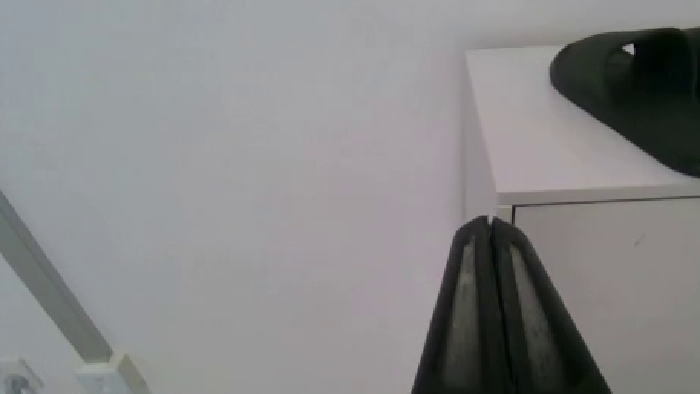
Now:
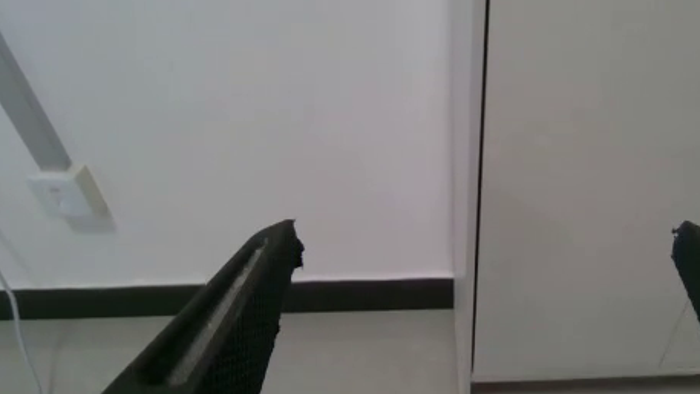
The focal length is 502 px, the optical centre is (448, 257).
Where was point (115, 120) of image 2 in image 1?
[153, 322]
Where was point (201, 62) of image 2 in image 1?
[233, 279]
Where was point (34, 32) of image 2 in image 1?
[80, 264]
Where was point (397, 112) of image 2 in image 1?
[415, 310]
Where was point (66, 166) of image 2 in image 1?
[108, 357]
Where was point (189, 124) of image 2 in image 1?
[221, 323]
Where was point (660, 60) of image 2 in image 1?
out of view
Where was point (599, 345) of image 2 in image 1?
out of view
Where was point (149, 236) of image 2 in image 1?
out of view
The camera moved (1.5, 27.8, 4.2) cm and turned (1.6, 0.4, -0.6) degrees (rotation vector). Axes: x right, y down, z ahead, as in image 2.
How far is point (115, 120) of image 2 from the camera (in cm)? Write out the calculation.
Same point in image 1: (153, 322)
Lens distortion: small
Without the rotation = (153, 322) rotated by (-1.6, -0.4, 0.6) degrees = (146, 333)
Shift in y = 333 - 120 = 213 px
Pixels from centre = 333 - 257 = 76 px
Depth = (focal length · move down - pixels from centre · move ahead) / shift = (502 · 27.8 - 76 · 4.2) / 213 = (13955.6 - 319.2) / 213 = 13636.4 / 213 = 64.0 cm
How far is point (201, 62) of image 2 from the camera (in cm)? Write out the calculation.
Same point in image 1: (233, 279)
Lens distortion: small
Without the rotation = (233, 279) rotated by (-1.6, -0.4, 0.6) degrees = (228, 291)
Shift in y = 291 - 62 = 229 px
Pixels from centre = 291 - 257 = 34 px
Depth = (focal length · move down - pixels from centre · move ahead) / shift = (502 · 27.8 - 34 · 4.2) / 229 = (13955.6 - 142.8) / 229 = 13812.8 / 229 = 60.3 cm
